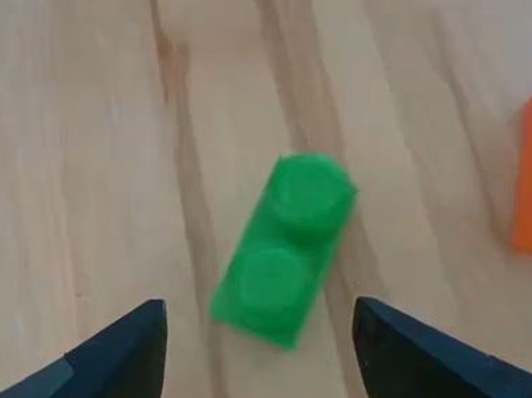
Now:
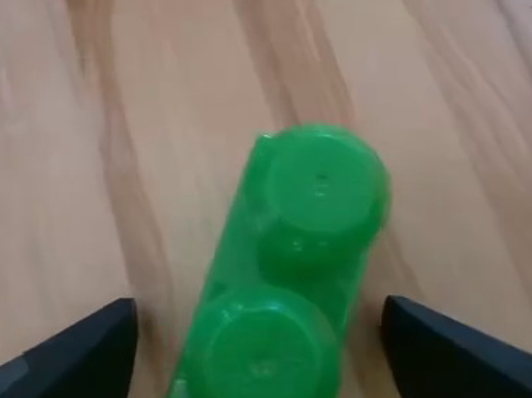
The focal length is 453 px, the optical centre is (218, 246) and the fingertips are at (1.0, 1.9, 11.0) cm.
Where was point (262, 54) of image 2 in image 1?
[289, 108]
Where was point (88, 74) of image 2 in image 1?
[169, 104]
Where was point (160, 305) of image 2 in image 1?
[207, 266]
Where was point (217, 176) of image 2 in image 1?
[252, 179]
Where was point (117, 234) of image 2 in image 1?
[183, 218]
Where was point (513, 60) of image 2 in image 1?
[454, 116]
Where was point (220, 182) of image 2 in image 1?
[253, 183]
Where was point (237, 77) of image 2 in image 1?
[270, 118]
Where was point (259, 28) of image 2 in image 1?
[288, 88]
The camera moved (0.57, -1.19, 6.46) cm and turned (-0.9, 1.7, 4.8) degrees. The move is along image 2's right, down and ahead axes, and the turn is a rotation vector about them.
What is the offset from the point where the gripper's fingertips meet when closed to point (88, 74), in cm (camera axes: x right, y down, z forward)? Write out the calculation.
In image 1: (169, 104)
Lens distortion: small
Without the rotation = (169, 104) rotated by (0.9, -1.7, -4.8) degrees = (143, 101)
Parallax in x = 143 - 88 = 55 px
Pixels from centre = 143 - 218 = -75 px
Depth = (focal length * move right - pixels from centre * move ahead) / parallax = (453 * 0.57 - (-75) * 6.46) / 55 = (258.21 - (-484.5)) / 55 = 742.71 / 55 = 13.5 cm
Right of the camera = (x - centre x) * depth / focal length = (88 - 218) * 13.5 / 453 = -3.9 cm
Down from the camera = (y - centre y) * depth / focal length = (74 - 246) * 13.5 / 453 = -5.1 cm
From the fingertips = (right, down, depth) - fingertips = (-3.9, -5.1, 13.5) - (1.0, 1.9, 11.0) = (-4.9, -7.0, 2.5) cm
Would the fingertips close on that exact spot? no
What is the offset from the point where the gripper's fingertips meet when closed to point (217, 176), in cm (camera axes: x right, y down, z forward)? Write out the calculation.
In image 1: (252, 179)
Lens distortion: small, but there's too little parallax to triangulate reliably
Depth by eye ≈ 12.3 cm
Right of the camera = (x - centre x) * depth / focal length = (217 - 218) * 12.3 / 453 = 0.0 cm
Down from the camera = (y - centre y) * depth / focal length = (176 - 246) * 12.3 / 453 = -1.9 cm
From the fingertips = (right, down, depth) - fingertips = (0.0, -1.9, 12.3) - (1.0, 1.9, 11.0) = (-1.0, -3.8, 1.3) cm
Would the fingertips close on that exact spot? no
